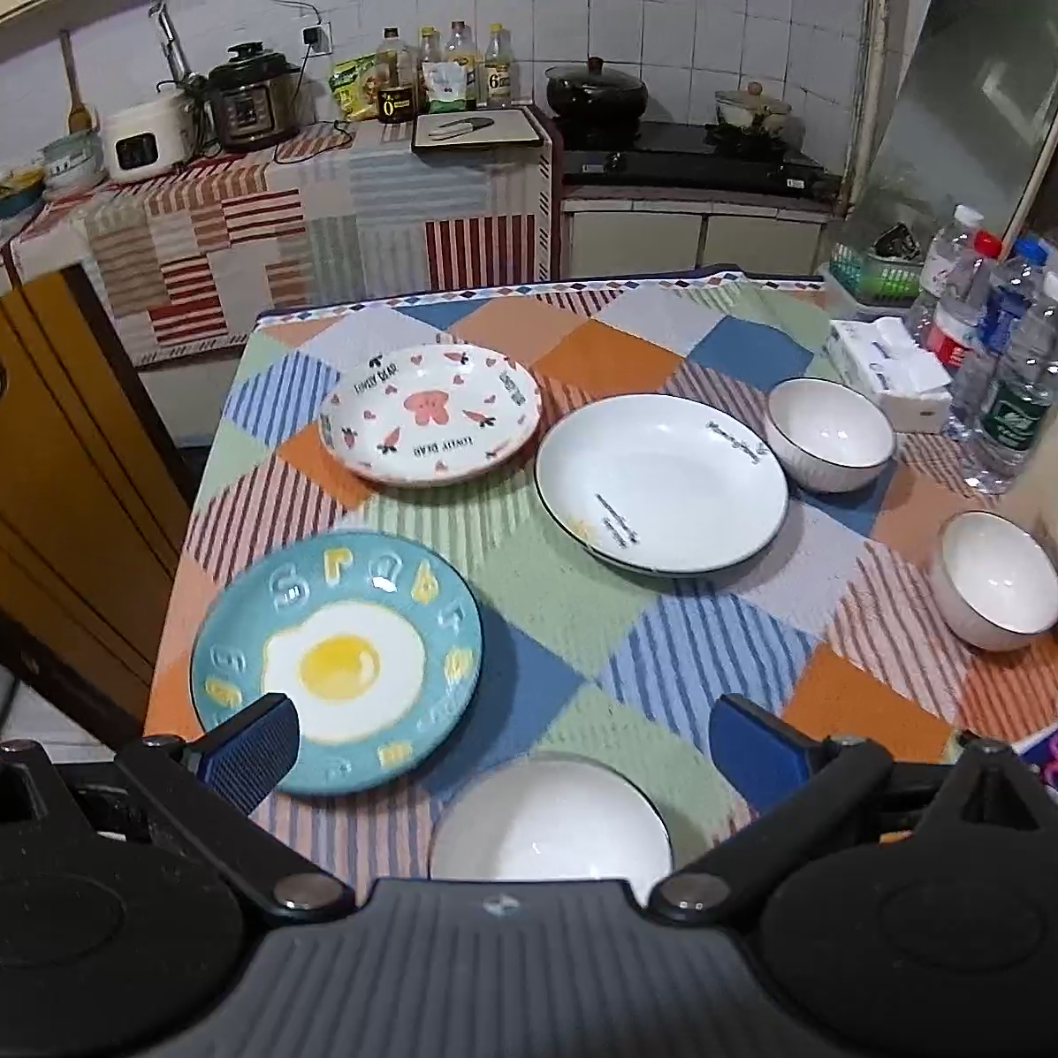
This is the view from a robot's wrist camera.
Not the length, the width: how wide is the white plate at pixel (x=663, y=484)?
The span of the white plate at pixel (x=663, y=484) from edge to edge is 19.9 centimeters.
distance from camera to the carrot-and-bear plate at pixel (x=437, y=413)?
The photo places the carrot-and-bear plate at pixel (x=437, y=413) at a depth of 59.9 centimeters.
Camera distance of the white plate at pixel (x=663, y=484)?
From where the picture was taken, the white plate at pixel (x=663, y=484) is about 52.8 centimeters away.
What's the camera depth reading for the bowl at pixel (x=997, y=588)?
In this image, the depth of the bowl at pixel (x=997, y=588) is roughly 41.9 centimeters.
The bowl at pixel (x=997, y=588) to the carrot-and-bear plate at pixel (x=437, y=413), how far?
The carrot-and-bear plate at pixel (x=437, y=413) lies at a distance from the bowl at pixel (x=997, y=588) of about 51.4 centimeters.
